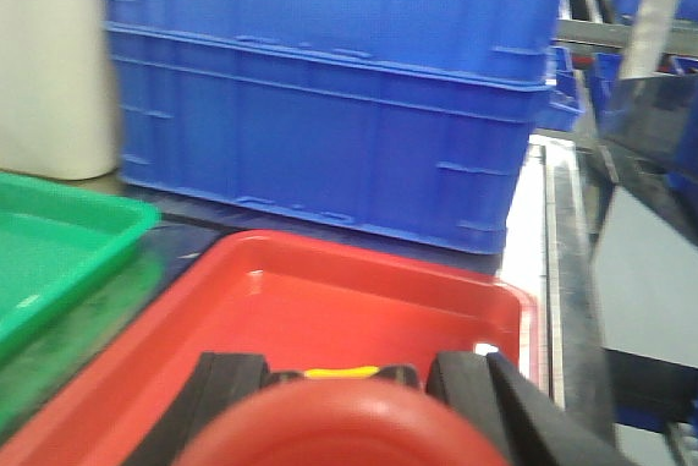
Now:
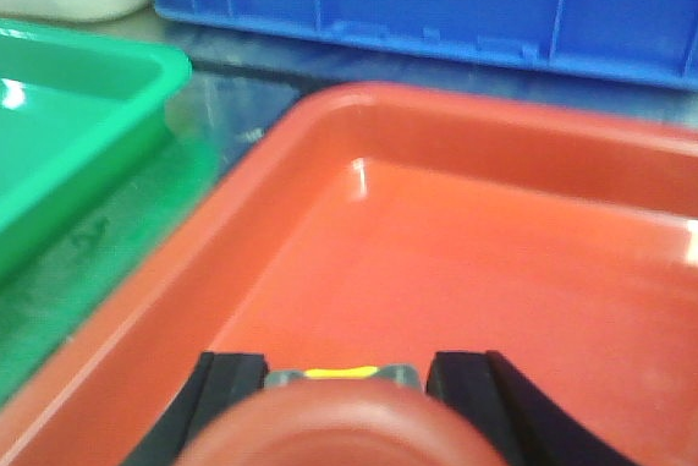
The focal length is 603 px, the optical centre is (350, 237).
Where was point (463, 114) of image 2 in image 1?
[310, 249]
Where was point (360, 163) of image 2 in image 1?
[256, 273]
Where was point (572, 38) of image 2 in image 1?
[372, 215]
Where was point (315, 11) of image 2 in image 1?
[229, 188]
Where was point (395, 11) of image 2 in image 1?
[277, 192]
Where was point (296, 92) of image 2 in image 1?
[217, 233]
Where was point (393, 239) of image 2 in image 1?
[272, 309]
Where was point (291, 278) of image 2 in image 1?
[218, 326]
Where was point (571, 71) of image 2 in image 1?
[371, 232]
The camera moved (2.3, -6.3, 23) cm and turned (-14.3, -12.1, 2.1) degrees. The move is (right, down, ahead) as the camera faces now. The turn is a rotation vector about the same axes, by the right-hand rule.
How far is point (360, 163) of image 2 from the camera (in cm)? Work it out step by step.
In image 1: (256, 273)
Lens distortion: small
Without the rotation = (256, 273) rotated by (14.3, 12.1, -2.1) degrees = (383, 122)
Shift in y = 122 - 163 = -41 px
Pixels from centre = 122 - 237 = -115 px
Depth = (focal length · move down - pixels from centre · move ahead) / shift = (603 · (-6.3) - (-115) · 23) / (-41) = (-3798.9 - (-2645)) / (-41) = -1153.9 / (-41) = 28.1 cm
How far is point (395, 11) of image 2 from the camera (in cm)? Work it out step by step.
In image 1: (277, 192)
Lens distortion: small
Without the rotation = (277, 192) rotated by (14.3, 12.1, -2.1) degrees = (400, 35)
Shift in y = 35 - 11 = 24 px
Pixels from centre = 35 - 237 = -202 px
Depth = (focal length · move down - pixels from centre · move ahead) / shift = (603 · (-6.3) - (-202) · 23) / 24 = (-3798.9 - (-4646)) / 24 = 847.1 / 24 = 35.3 cm
